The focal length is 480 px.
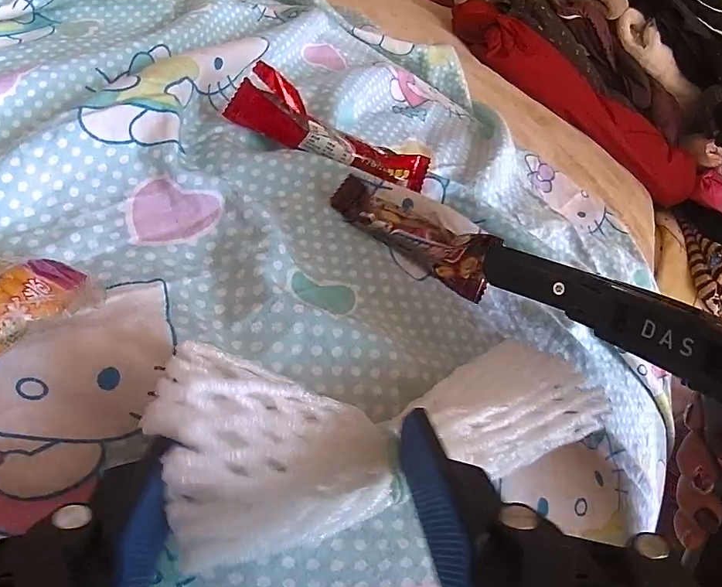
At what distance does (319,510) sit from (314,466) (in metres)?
0.011

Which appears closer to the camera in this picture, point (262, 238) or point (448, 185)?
point (262, 238)

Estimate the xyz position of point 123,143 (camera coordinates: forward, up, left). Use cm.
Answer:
(15.6, 5.8, 8.7)

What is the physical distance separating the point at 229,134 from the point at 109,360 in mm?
127

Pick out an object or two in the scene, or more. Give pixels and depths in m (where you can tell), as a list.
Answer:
- long red foil snack wrapper (321, 134): 0.209 m
- white foam fruit net (260, 440)
- pale-blue dotted cartoon-cat bedsheet (43, 131): 0.136 m

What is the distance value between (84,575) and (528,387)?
135mm

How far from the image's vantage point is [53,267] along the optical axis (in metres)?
0.109

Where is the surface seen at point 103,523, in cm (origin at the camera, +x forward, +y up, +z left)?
(6.8, -4.1, 4.4)

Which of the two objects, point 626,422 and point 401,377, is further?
point 626,422

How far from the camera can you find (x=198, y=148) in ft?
0.616

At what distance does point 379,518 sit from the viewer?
126mm

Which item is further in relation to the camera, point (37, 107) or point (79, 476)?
point (37, 107)

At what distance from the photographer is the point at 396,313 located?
0.621ft

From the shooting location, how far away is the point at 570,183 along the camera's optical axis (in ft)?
1.186

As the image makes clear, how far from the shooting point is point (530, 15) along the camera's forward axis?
0.695 meters

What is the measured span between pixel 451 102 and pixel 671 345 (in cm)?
30.1

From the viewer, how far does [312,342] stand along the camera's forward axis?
0.508 feet

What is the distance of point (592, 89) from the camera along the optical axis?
2.321 ft
